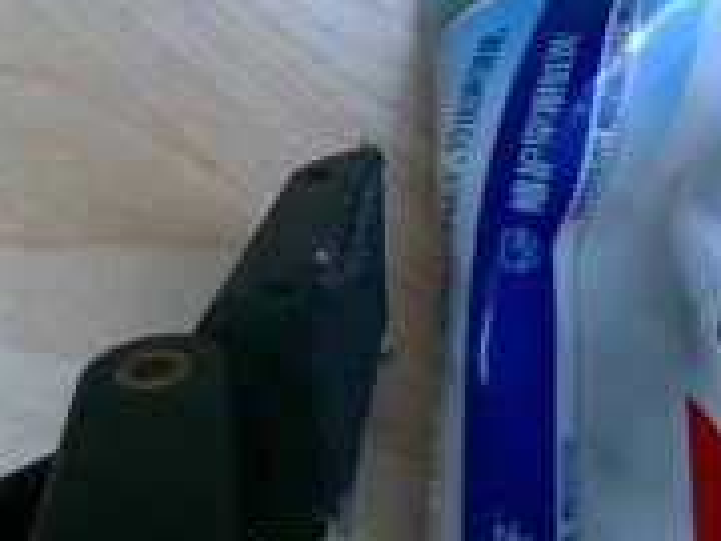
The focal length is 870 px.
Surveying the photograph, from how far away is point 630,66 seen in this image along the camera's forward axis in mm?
90

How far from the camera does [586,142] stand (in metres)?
0.096

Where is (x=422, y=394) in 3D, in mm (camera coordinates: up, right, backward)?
(-18, 10, -129)

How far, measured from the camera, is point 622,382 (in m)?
0.098

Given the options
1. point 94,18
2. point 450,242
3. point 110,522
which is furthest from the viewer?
point 94,18

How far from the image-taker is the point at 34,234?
0.125m

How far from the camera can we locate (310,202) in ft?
0.301

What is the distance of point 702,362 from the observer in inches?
3.46

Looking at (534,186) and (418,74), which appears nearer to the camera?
(534,186)

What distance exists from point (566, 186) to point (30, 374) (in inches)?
2.99

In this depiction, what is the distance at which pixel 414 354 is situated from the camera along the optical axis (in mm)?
129

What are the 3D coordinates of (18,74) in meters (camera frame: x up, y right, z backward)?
(0.028, -0.047, -0.126)

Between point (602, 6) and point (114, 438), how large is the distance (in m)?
0.073

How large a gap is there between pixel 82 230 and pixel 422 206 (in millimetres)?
47

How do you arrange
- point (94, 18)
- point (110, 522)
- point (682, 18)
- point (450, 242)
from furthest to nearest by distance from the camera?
point (94, 18), point (450, 242), point (682, 18), point (110, 522)

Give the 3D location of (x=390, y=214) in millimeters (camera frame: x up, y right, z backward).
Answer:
(8, 5, -130)

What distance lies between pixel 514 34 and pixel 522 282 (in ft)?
0.110

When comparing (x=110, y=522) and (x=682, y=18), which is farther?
(x=682, y=18)

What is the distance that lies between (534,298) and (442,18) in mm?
46

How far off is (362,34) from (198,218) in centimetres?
3.7

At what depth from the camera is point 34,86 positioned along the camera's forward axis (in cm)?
12.6

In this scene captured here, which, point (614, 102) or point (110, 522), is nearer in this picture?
point (110, 522)

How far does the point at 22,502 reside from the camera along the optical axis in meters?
0.071
